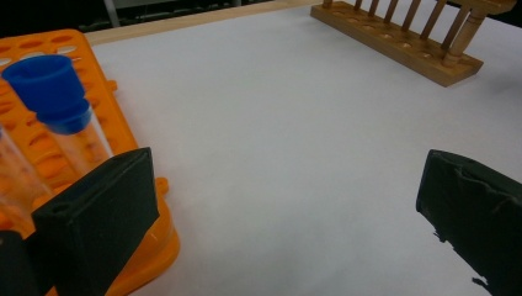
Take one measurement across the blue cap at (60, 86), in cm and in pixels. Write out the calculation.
Real span ≈ 1.5 cm
Edge pixels: (31, 109), (76, 74)
Span in pixels = sqrt((76 - 31)^2 + (109 - 74)^2) = 57 px
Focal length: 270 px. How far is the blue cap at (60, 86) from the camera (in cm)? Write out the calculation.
Distance from the camera = focal length * real span / span in pixels = 270 * 1.5 / 57 = 7.1 cm
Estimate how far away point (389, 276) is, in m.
0.151
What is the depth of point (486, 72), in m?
0.327
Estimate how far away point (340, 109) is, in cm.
26.0
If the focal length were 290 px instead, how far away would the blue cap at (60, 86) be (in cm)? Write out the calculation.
Distance from the camera = focal length * real span / span in pixels = 290 * 1.5 / 57 = 7.6 cm
